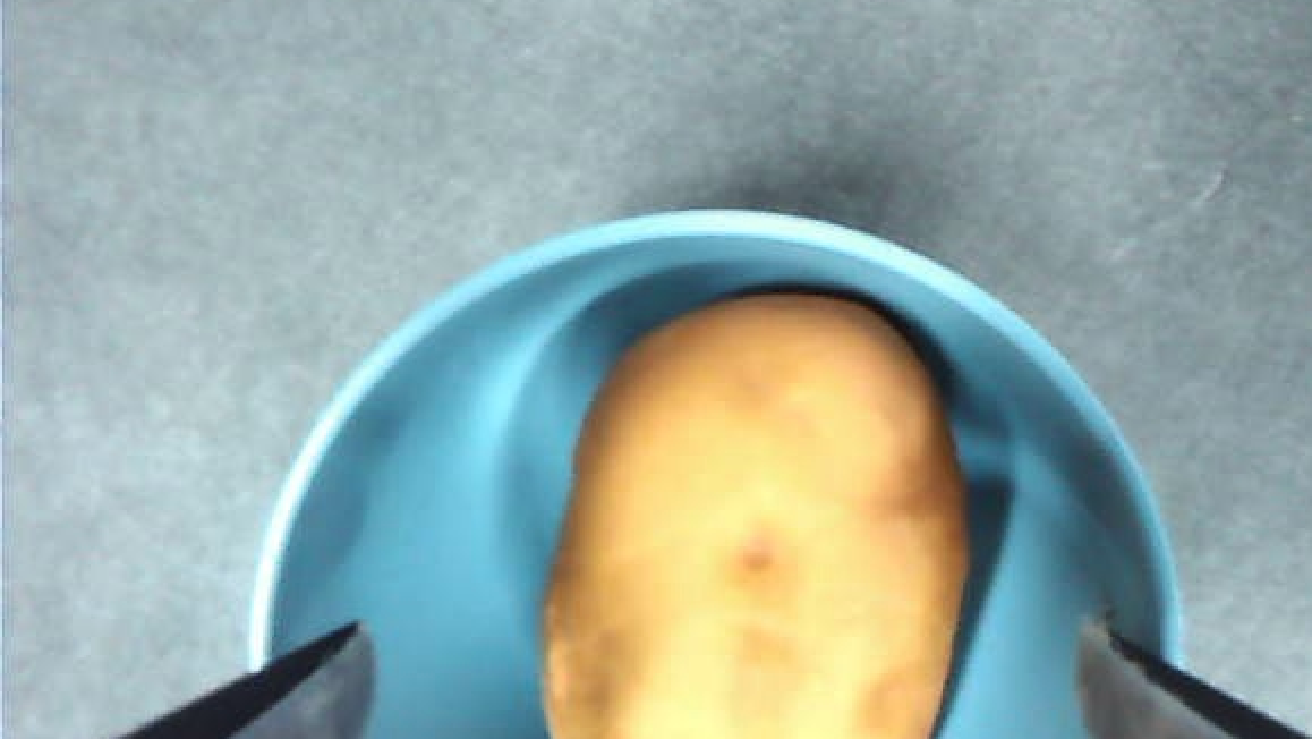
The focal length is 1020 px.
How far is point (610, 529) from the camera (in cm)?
13.2
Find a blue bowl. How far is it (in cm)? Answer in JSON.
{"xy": [429, 479], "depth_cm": 15.4}
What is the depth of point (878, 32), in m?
0.176
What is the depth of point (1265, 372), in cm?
18.4
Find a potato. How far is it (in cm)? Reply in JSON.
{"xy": [753, 592], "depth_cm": 12.7}
